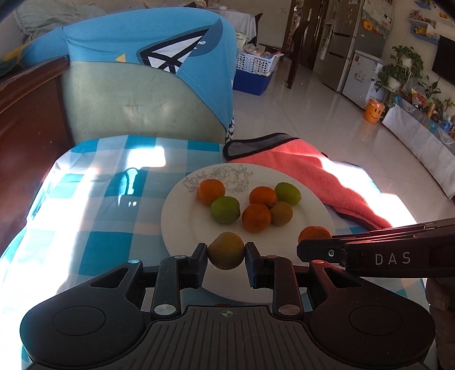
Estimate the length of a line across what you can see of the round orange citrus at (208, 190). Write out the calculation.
Actual size ≈ 3.4 cm
Opposite edges: (198, 198), (222, 182)
Apparent size = √((222 - 198)² + (198 - 182)²) = 29 px
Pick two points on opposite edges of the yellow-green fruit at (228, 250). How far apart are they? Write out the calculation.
Actual size ≈ 2.6 cm
Opposite edges: (214, 265), (240, 238)
Apparent size = √((240 - 214)² + (265 - 238)²) = 37 px
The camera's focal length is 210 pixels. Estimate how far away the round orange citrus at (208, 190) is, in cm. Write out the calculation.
Depth = focal length × actual size / apparent size = 210 × 3.4 / 29 = 24.6 cm
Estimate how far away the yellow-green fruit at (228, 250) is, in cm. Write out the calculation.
Depth = focal length × actual size / apparent size = 210 × 2.6 / 37 = 14.8 cm
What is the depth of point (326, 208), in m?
0.29
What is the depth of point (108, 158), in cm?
31.2
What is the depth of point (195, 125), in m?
0.36
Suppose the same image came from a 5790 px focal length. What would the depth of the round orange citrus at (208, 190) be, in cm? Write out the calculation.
Depth = focal length × actual size / apparent size = 5790 × 3.4 / 29 = 678.8 cm
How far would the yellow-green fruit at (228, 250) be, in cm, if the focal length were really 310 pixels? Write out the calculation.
Depth = focal length × actual size / apparent size = 310 × 2.6 / 37 = 21.8 cm
